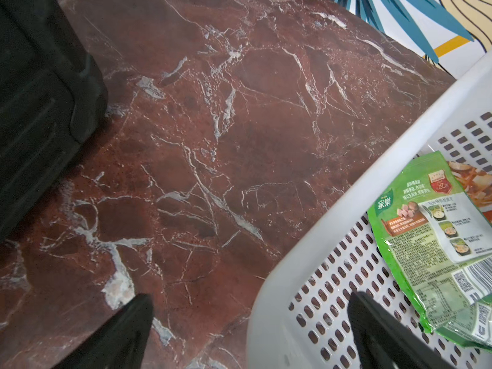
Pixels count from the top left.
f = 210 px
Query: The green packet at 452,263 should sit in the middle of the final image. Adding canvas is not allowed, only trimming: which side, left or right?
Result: Left.
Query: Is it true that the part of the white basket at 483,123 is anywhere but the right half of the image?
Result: No.
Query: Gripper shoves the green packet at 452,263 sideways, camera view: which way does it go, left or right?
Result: Right.
